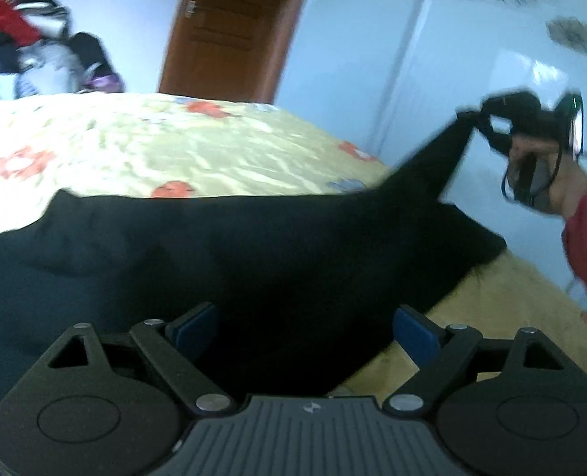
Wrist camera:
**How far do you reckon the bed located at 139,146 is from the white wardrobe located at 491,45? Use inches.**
33.5

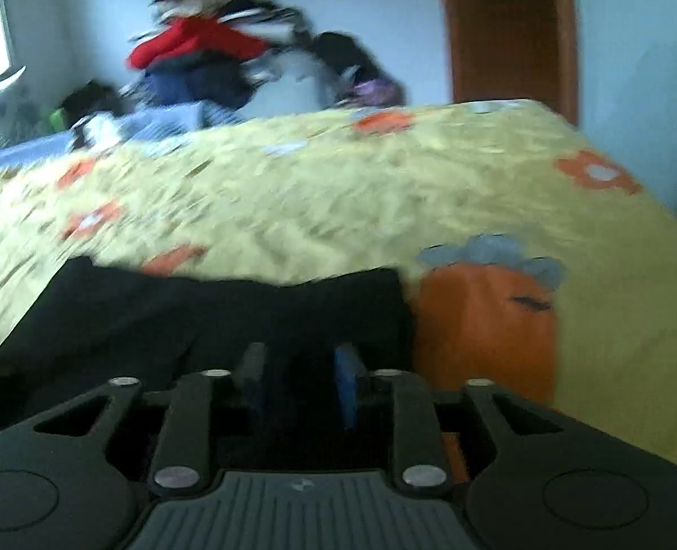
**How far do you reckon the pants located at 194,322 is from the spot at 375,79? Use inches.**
85.1

